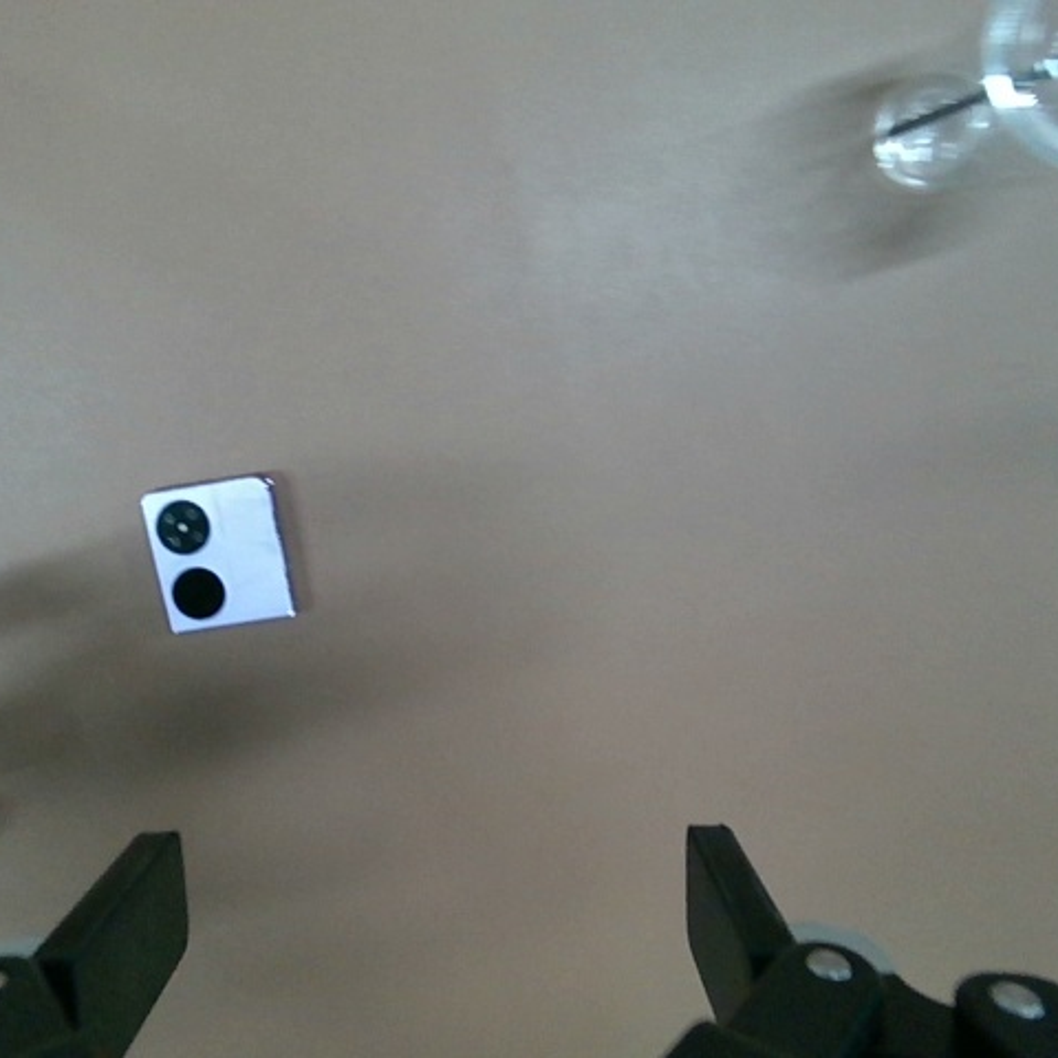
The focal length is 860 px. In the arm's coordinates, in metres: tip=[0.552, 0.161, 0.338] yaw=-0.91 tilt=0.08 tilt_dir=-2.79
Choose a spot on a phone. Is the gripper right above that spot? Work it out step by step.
Phone: pixel (219, 554)
Spot straight below the gripper: (482, 522)
Gap right in the image ≈ -0.149 m
Gap up in the image ≈ -0.014 m
Image right, in the arm's axes = (cos(yaw), sin(yaw)) = (cos(-0.91), sin(-0.91)) = (0.614, -0.790)
Image up, in the arm's axes = (-sin(yaw), cos(yaw)) = (0.790, 0.614)
Move = gap right × image right + gap up × image up = -0.149 × (0.614, -0.790) + (-0.014) × (0.790, 0.614) = (-0.103, 0.109) m
New position = tip + move = (0.552, 0.161) + (-0.103, 0.109) = (0.449, 0.270) m
Length of the move = √((-0.103)² + 0.109²) = 0.150 m
Lined up (within 0.02 m)? 0.150 ≥ 0.02, so no
